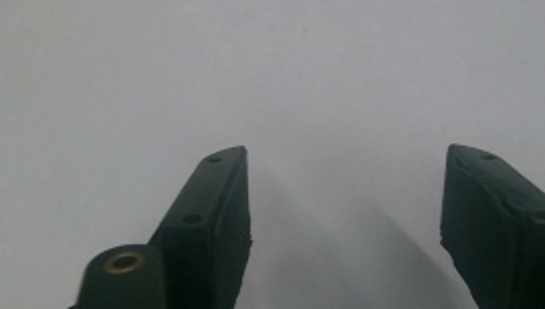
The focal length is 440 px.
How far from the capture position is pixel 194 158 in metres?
0.139

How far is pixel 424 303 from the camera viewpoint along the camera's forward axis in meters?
0.108

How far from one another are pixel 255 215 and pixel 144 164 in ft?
0.131

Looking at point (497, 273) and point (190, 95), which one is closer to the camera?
point (497, 273)

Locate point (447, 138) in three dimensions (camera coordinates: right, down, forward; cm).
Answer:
(5.5, -0.5, 13.2)

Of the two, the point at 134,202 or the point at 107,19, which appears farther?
the point at 107,19

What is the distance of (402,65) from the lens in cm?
15.0

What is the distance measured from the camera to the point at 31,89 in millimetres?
162

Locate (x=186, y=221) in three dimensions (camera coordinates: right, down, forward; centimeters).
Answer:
(-1.3, 1.0, 7.1)

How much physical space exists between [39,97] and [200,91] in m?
0.057

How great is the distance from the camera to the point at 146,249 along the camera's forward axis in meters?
0.068

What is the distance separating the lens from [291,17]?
6.66 inches

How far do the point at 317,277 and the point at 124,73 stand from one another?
101 millimetres

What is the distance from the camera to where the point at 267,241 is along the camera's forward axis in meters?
0.122

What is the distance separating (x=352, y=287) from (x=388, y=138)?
0.048 m

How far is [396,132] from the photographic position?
136 mm

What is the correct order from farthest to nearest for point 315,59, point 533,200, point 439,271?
point 315,59 > point 439,271 > point 533,200

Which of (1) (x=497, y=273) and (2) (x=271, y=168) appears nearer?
(1) (x=497, y=273)

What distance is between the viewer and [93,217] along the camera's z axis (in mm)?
132

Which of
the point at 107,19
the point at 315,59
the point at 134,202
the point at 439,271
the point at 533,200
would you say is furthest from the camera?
the point at 107,19

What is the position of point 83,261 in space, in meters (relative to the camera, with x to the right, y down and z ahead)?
(-0.051, 0.029, 0.125)

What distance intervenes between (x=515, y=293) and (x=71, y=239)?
114mm

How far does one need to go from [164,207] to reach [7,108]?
0.073 m
